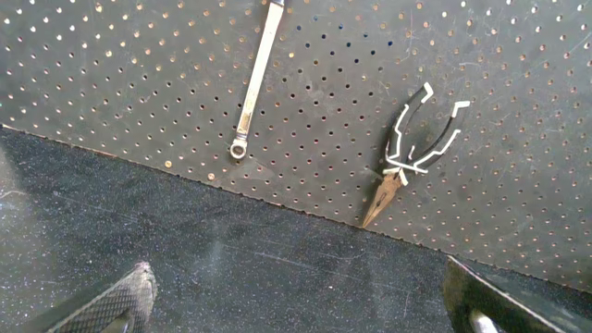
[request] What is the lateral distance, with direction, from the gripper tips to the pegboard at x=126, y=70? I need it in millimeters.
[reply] left 193 millimeters
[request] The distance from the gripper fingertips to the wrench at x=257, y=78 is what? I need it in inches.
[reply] 10.0 inches
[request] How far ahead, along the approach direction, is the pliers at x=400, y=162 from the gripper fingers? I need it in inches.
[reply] 9.3 inches
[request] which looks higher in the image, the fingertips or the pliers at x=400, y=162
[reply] the pliers at x=400, y=162
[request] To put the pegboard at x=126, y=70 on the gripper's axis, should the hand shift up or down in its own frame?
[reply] up
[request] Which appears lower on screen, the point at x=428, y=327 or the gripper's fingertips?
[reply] the point at x=428, y=327
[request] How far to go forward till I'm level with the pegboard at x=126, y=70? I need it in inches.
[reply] 9.9 inches
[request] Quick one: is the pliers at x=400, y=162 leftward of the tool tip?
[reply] no
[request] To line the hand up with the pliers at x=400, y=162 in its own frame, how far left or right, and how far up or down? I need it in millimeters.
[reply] right 107 millimeters, down 69 millimeters
